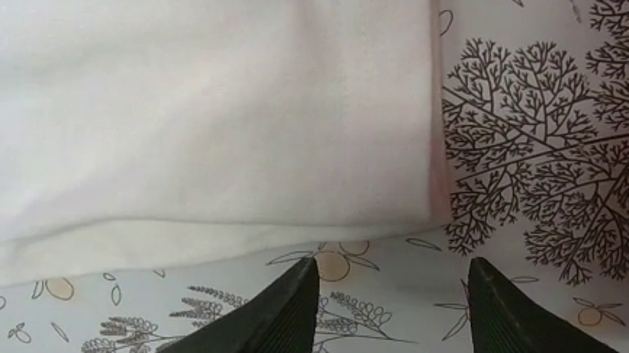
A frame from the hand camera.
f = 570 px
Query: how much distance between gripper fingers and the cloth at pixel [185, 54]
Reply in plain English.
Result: Roughly 0.076m.
